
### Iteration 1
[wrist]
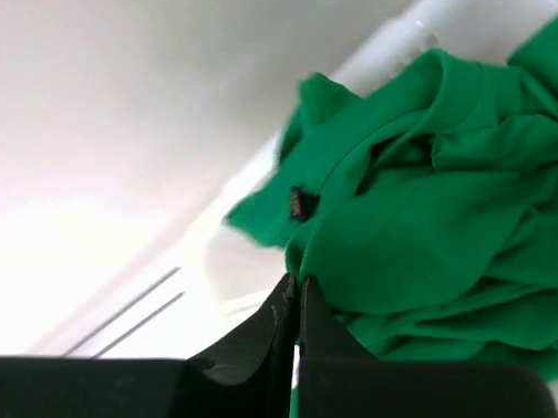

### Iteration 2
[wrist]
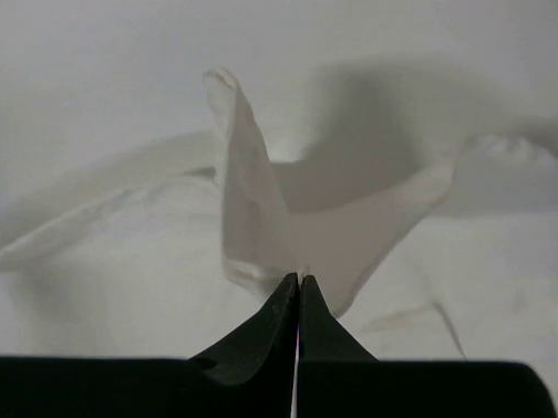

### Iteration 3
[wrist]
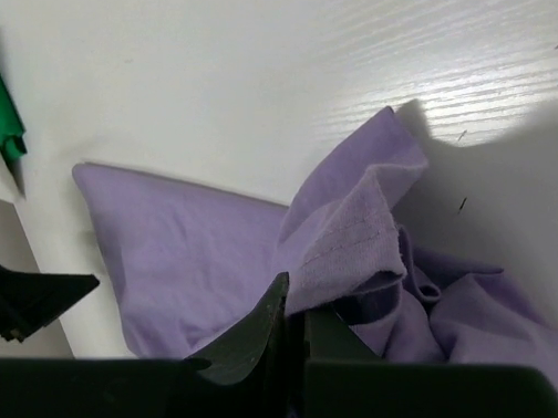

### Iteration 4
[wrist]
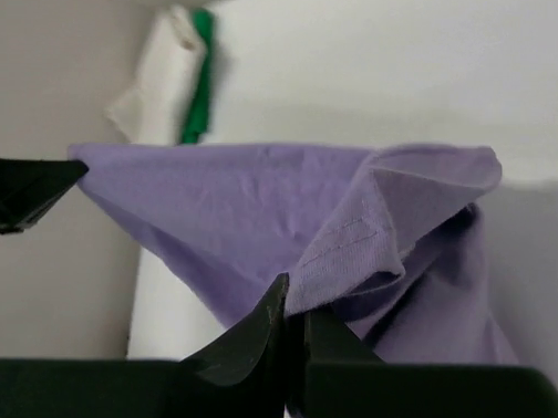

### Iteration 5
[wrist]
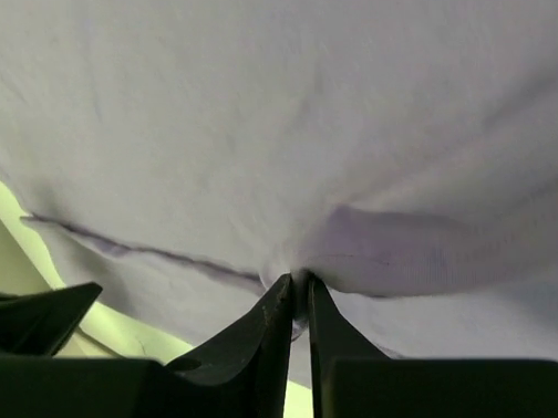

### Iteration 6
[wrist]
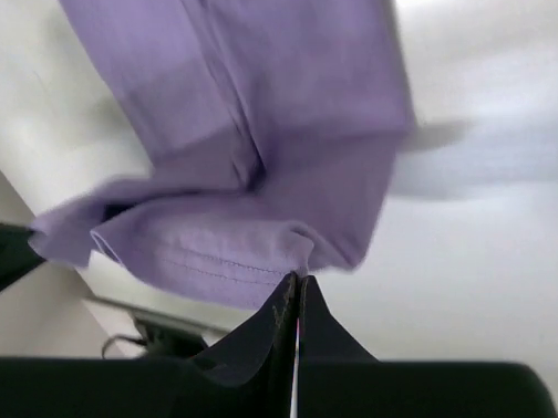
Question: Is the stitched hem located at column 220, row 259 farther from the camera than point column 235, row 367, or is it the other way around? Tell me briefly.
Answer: The stitched hem located at column 220, row 259, by depth.

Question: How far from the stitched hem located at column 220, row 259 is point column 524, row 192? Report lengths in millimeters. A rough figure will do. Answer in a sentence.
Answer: I'd say 135 mm.

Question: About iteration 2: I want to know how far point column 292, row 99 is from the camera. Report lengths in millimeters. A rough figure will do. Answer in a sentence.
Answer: It's roughly 346 mm from the lens.

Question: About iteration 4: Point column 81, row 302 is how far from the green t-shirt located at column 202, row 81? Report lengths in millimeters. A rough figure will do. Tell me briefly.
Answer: About 475 mm, straight-line.

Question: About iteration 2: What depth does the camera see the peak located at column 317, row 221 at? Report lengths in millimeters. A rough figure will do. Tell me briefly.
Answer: Close to 352 mm.

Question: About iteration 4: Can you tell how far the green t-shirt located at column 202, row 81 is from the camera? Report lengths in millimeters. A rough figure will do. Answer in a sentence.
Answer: Its depth is about 742 mm.

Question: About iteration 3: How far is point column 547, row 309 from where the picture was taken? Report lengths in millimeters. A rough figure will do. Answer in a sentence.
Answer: The camera is 202 mm from point column 547, row 309.

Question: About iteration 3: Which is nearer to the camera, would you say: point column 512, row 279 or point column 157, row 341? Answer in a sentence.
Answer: Point column 512, row 279 is closer to the camera.

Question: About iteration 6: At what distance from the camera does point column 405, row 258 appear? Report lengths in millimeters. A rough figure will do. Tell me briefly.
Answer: Approximately 247 mm.

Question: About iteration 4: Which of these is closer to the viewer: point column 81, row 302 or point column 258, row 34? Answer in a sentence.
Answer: It's point column 258, row 34.

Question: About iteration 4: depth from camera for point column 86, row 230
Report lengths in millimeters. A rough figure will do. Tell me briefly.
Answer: Approximately 852 mm.

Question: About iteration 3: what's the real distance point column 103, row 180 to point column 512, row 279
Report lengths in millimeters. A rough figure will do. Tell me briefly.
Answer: Around 421 mm, point to point.

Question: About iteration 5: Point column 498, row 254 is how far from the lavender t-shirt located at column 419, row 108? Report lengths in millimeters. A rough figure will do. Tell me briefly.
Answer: Close to 53 mm.

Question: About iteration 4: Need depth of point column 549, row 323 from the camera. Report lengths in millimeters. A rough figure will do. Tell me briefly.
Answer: Around 334 mm.

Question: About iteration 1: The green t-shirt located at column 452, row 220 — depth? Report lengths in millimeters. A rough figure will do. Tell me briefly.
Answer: Maybe 151 mm.

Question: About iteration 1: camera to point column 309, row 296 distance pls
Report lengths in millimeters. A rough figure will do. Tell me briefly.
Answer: Maybe 119 mm.

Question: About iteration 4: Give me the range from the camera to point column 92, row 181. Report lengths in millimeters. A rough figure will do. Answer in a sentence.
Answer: Its depth is about 457 mm.

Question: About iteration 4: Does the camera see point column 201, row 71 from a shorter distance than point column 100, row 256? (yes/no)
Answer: Yes

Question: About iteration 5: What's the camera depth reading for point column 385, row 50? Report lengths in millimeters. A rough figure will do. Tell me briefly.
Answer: 127 mm, roughly.

